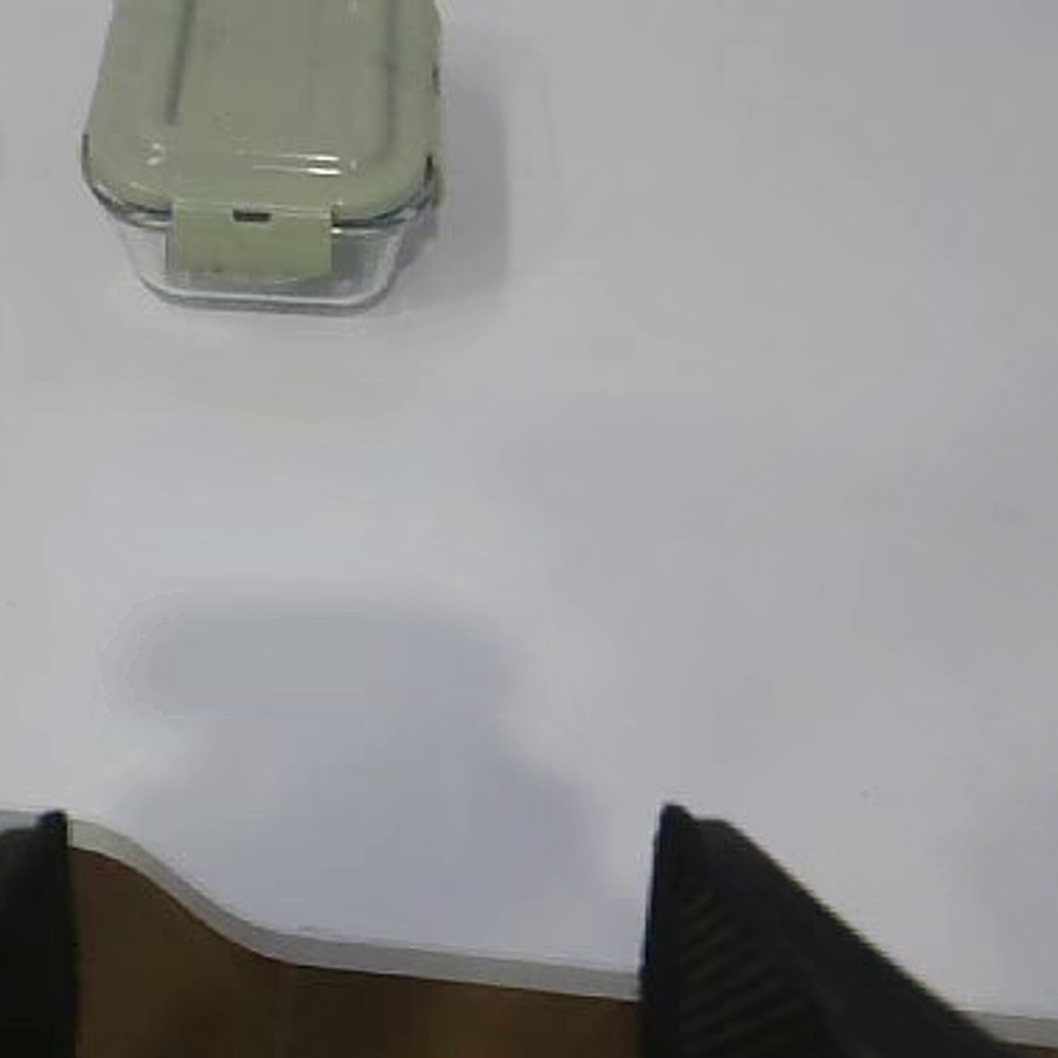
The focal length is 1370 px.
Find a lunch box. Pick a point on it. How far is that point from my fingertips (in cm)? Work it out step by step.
Where the fingertips would meet: at (358, 911), depth ≈ 12.1 cm
Lunch box: at (268, 141), depth ≈ 38.6 cm
Ahead = object depth - fingertip depth = 38.6 - 12.1 = 26.5 cm
Right of the fingertips ≈ -2.8 cm
Down from the fingertips ≈ -16.0 cm
Straight-line distance = sqrt(ahead^2 + right^2 + down^2) = sqrt(26.5^2 + (-2.8)^2 + (-16.0)^2) = 31.1 cm
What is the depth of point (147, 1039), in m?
1.15
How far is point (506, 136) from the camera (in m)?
0.50
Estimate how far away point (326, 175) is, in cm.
38.9
